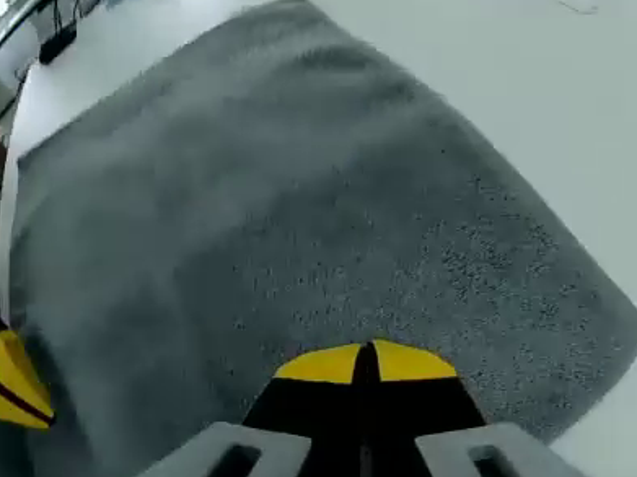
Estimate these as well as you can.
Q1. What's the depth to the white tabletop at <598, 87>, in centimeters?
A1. Estimated at 14.9 cm.

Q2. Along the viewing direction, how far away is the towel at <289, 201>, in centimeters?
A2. Approximately 17.1 cm.

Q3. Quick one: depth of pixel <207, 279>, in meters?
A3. Depth: 0.165 m.

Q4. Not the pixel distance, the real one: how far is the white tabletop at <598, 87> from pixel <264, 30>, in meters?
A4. Close to 0.261 m.

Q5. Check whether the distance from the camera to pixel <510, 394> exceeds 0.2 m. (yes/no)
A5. no

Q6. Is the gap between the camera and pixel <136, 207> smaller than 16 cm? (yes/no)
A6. no

